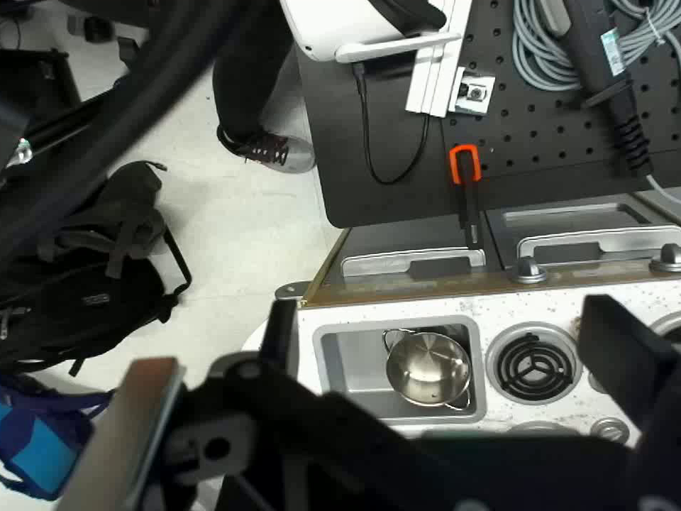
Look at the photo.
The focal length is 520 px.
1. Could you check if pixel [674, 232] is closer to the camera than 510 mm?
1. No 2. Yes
1
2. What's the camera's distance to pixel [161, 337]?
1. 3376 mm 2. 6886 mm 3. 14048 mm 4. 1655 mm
4
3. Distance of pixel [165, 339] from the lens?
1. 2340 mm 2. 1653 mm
2
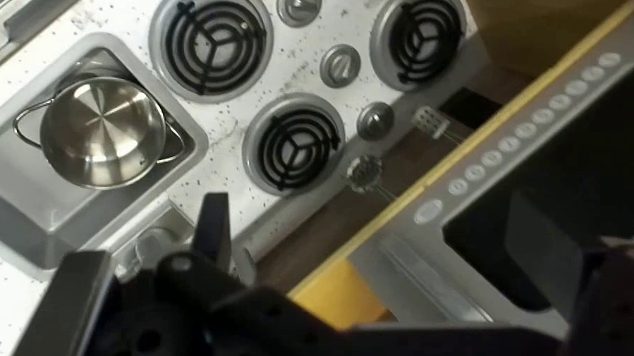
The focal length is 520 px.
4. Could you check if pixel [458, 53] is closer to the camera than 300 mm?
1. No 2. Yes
1
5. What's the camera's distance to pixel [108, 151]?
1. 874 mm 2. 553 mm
2
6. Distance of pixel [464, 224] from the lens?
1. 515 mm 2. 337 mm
2
